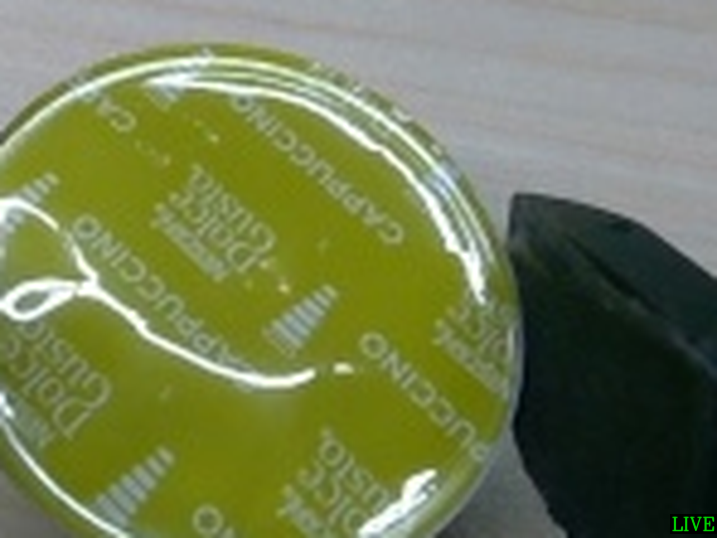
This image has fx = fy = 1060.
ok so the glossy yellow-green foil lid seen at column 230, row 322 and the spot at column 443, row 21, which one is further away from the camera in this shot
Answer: the spot at column 443, row 21
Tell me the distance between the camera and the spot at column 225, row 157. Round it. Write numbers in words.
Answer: eight centimetres
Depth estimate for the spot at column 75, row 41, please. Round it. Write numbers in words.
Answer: fourteen centimetres
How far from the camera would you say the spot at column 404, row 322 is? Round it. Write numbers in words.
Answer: eight centimetres
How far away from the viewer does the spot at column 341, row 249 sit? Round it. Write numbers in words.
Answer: eight centimetres
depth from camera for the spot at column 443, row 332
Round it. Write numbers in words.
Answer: nine centimetres
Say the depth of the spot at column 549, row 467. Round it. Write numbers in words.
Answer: ten centimetres
